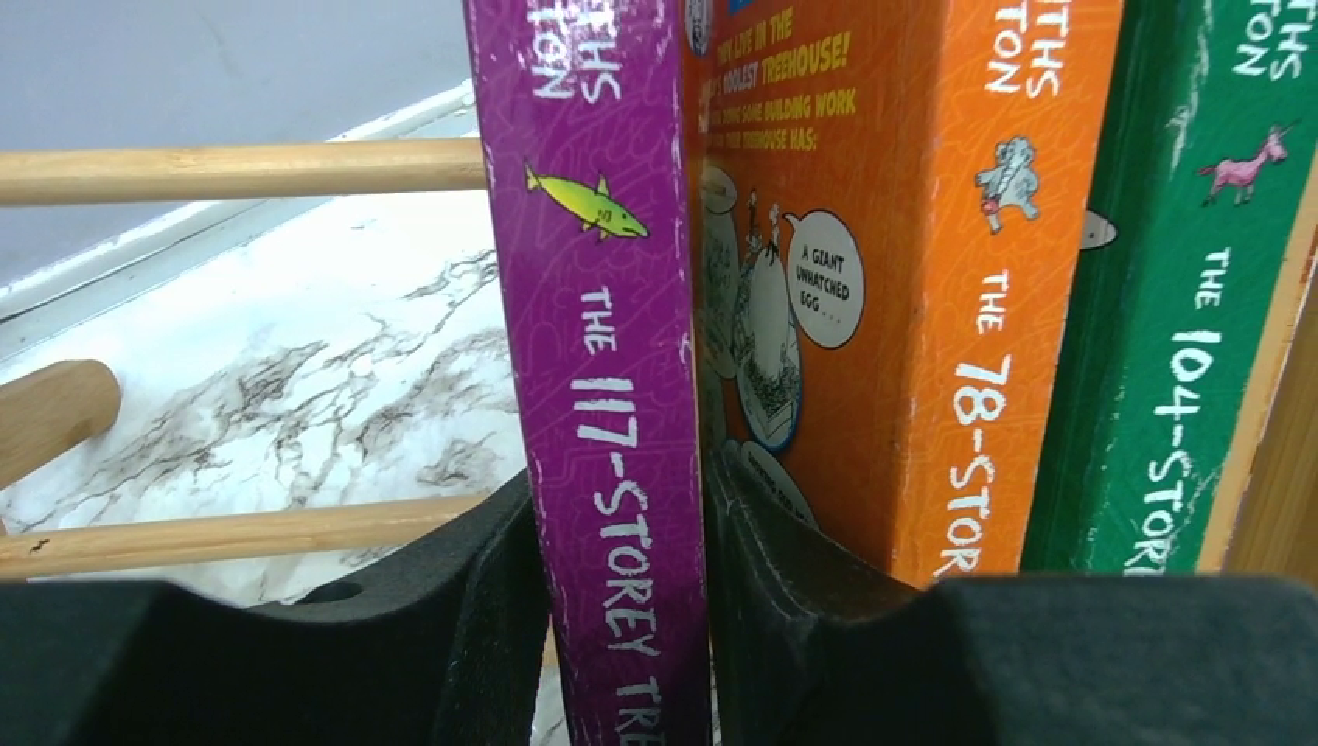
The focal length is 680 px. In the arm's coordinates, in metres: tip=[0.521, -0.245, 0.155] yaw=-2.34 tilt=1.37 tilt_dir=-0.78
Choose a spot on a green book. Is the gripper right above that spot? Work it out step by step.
Green book: pixel (1209, 120)
Spot straight below the gripper: (632, 465)
Error right in the image ≈ 0.067 m
Error up in the image ≈ 0.012 m
Image right, in the arm's axes = (cos(yaw), sin(yaw)) = (cos(-2.34), sin(-2.34)) = (-0.696, -0.718)
Image up, in the arm's axes = (-sin(yaw), cos(yaw)) = (0.718, -0.696)
Move = error right × image right + error up × image up = 0.067 × (-0.696, -0.718) + 0.012 × (0.718, -0.696) = (-0.038, -0.056) m
Target = tip + move = (0.521, -0.245) + (-0.038, -0.056) = (0.483, -0.301) m
Distance to move = √((-0.038)² + (-0.056)²) = 0.068 m
Lined up (within 0.02 m)? 0.068 ≥ 0.02, so no
